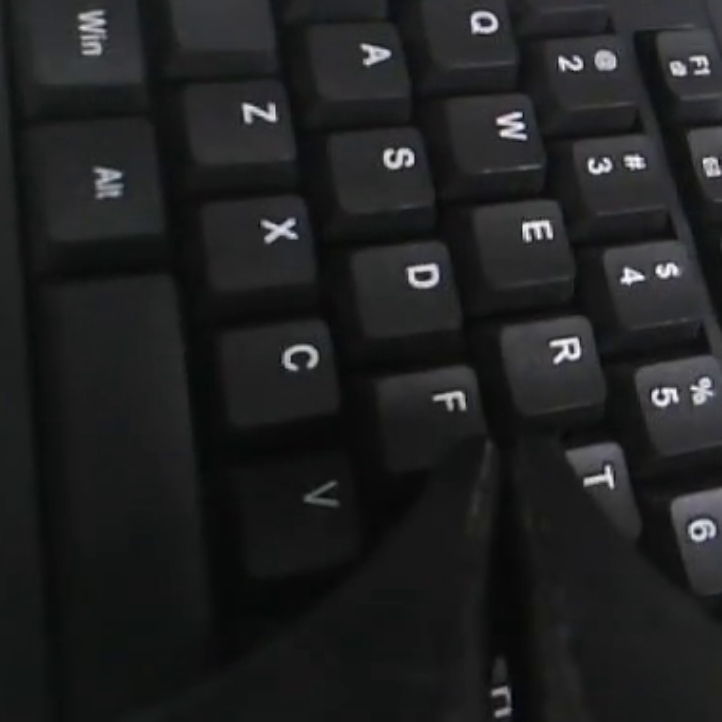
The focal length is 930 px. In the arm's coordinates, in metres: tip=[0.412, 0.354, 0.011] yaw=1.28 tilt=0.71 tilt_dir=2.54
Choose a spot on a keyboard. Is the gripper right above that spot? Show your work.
Keyboard: at (295, 183)
Spot straight below the gripper: (490, 557)
Gap right in the picture: about -0.029 m
Gap up in the picture: about 0.053 m
Picture right, in the arm's axes = (cos(yaw), sin(yaw)) = (cos(1.28), sin(1.28)) = (0.287, 0.958)
Picture up, in the arm's axes = (-sin(yaw), cos(yaw)) = (-0.958, 0.287)
Move = gap right * picture right + gap up * picture up = -0.029 * (0.287, 0.958) + 0.053 * (-0.958, 0.287) = (-0.059, -0.013) m
Goal = tip + move = (0.412, 0.354) + (-0.059, -0.013) = (0.353, 0.341) m
Length of the move = sqrt((-0.059)^2 + (-0.013)^2) = 0.060 m
Lined up (within 0.02 m)? 0.060 >= 0.02, so no
